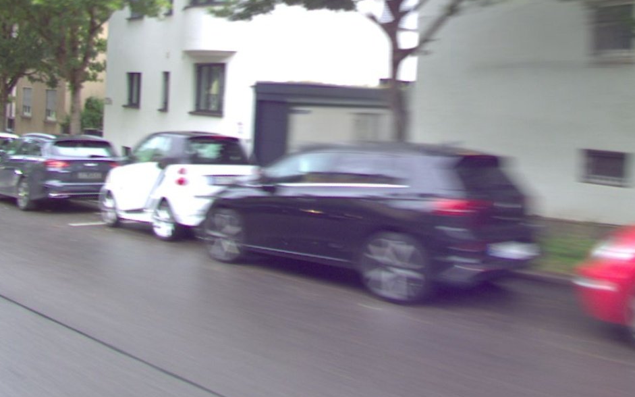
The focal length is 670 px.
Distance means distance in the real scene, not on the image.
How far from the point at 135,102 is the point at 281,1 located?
568 inches

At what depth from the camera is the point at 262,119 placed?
59.7 feet

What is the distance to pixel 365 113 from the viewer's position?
15.1 meters

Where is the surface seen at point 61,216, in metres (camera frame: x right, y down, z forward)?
(-4.66, 0.28, 12.77)

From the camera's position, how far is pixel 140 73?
23023 millimetres

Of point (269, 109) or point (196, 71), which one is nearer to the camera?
point (269, 109)

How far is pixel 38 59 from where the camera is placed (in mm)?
22352

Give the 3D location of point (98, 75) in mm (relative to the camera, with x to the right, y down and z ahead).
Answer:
(-10054, -5527, 31253)

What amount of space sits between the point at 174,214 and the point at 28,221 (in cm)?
349

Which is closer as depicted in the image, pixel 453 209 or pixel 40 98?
pixel 453 209

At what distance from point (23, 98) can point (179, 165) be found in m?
30.8

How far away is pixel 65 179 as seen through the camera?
1272 centimetres

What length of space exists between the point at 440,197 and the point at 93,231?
6914mm

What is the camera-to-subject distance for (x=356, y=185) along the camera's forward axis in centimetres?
656

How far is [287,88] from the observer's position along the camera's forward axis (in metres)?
17.0

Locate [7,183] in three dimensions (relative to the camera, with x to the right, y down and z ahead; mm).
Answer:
(-5958, -311, 13493)

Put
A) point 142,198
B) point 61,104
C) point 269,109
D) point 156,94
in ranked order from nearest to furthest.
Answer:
1. point 142,198
2. point 269,109
3. point 156,94
4. point 61,104

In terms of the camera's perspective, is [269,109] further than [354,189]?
Yes

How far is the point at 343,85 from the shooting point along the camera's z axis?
18507mm

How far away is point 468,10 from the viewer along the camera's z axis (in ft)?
42.2

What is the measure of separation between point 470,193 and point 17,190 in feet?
34.4

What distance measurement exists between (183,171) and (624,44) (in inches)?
296

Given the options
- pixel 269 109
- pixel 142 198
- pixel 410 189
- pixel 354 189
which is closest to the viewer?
pixel 410 189
